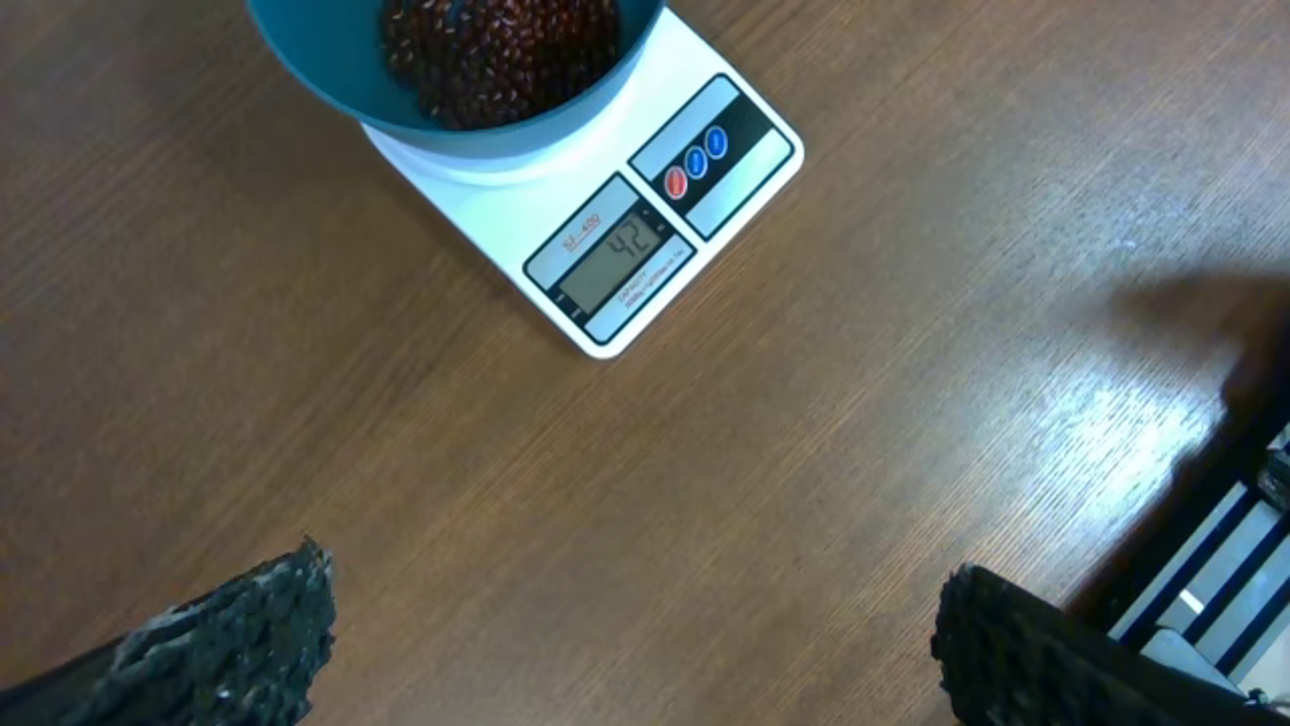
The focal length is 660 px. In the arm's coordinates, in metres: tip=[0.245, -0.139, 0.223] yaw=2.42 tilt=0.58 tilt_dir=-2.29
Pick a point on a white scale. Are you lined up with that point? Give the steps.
White scale: at (601, 214)
Going straight down, the gripper lands at: (646, 490)
Error right in the image ≈ -0.023 m
Error up in the image ≈ 0.133 m
Image right, in the arm's axes = (cos(yaw), sin(yaw)) = (cos(2.42), sin(2.42)) = (-0.751, 0.661)
Image up, in the arm's axes = (-sin(yaw), cos(yaw)) = (-0.661, -0.751)
Move = error right × image right + error up × image up = -0.023 × (-0.751, 0.661) + 0.133 × (-0.661, -0.751) = (-0.071, -0.115) m
New position = tip + move = (0.245, -0.139) + (-0.071, -0.115) = (0.174, -0.254) m
Length of the move = √((-0.071)² + (-0.115)²) = 0.135 m
Lined up (within 0.02 m)? 0.135 ≥ 0.02, so no
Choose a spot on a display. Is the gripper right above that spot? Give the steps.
Display: at (619, 253)
Going straight down, the gripper lands at: (646, 490)
Error right in the image ≈ -0.014 m
Error up in the image ≈ 0.114 m
Image right, in the arm's axes = (cos(yaw), sin(yaw)) = (cos(2.42), sin(2.42)) = (-0.751, 0.661)
Image up, in the arm's axes = (-sin(yaw), cos(yaw)) = (-0.661, -0.751)
Move = error right × image right + error up × image up = -0.014 × (-0.751, 0.661) + 0.114 × (-0.661, -0.751) = (-0.065, -0.095) m
New position = tip + move = (0.245, -0.139) + (-0.065, -0.095) = (0.180, -0.234) m
Length of the move = √((-0.065)² + (-0.095)²) = 0.115 m
Lined up (within 0.02 m)? 0.115 ≥ 0.02, so no
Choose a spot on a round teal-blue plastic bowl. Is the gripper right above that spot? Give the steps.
Round teal-blue plastic bowl: at (319, 33)
Going straight down, the gripper lands at: (646, 490)
Error right in the image ≈ -0.141 m
Error up in the image ≈ 0.195 m
Image right, in the arm's axes = (cos(yaw), sin(yaw)) = (cos(2.42), sin(2.42)) = (-0.751, 0.661)
Image up, in the arm's axes = (-sin(yaw), cos(yaw)) = (-0.661, -0.751)
Move = error right × image right + error up × image up = -0.141 × (-0.751, 0.661) + 0.195 × (-0.661, -0.751) = (-0.023, -0.240) m
New position = tip + move = (0.245, -0.139) + (-0.023, -0.240) = (0.222, -0.379) m
Length of the move = √((-0.023)² + (-0.240)²) = 0.241 m
Lined up (within 0.02 m)? 0.241 ≥ 0.02, so no
